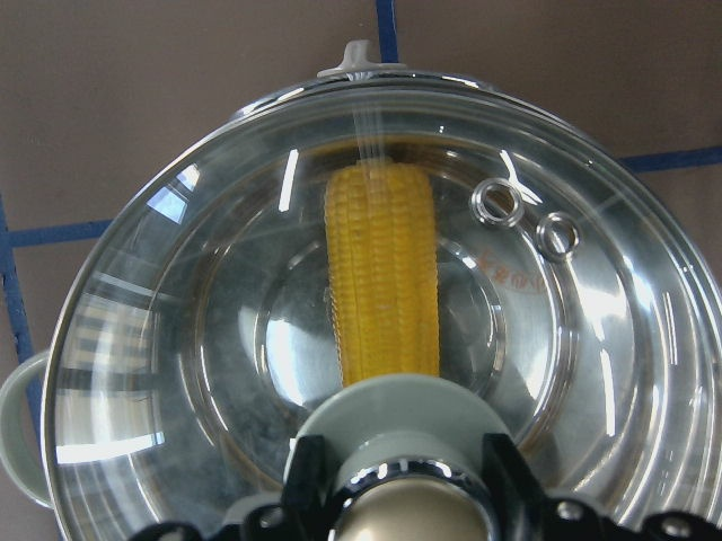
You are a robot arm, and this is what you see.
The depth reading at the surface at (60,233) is 308 millimeters.
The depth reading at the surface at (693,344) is 190 millimeters.
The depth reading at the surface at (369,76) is 180 millimeters.
